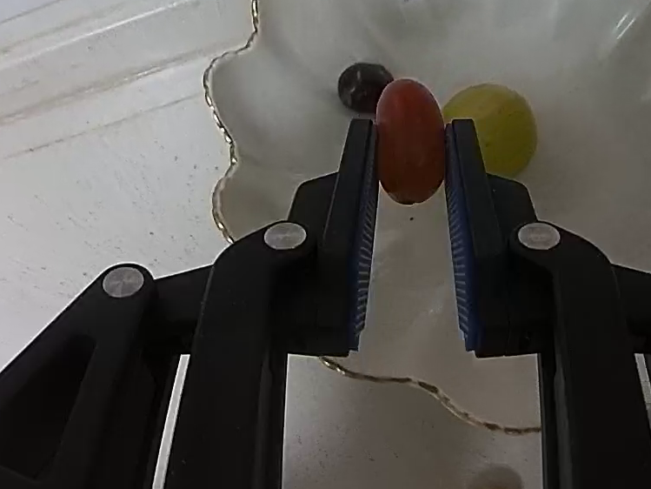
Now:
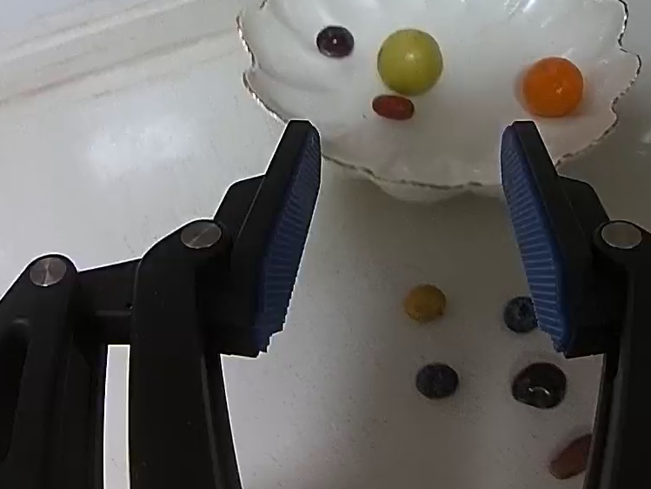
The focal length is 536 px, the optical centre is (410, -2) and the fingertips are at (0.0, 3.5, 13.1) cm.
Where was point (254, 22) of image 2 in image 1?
[235, 66]
